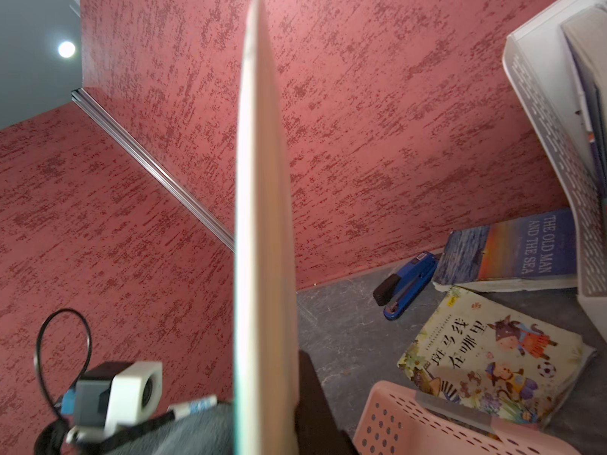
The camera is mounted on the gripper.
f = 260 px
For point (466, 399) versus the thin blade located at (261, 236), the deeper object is point (466, 399).
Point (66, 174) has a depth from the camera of 0.67 m.
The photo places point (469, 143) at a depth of 0.46 m.
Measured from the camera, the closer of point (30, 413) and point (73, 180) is point (30, 413).
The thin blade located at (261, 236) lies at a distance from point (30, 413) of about 0.80 m.
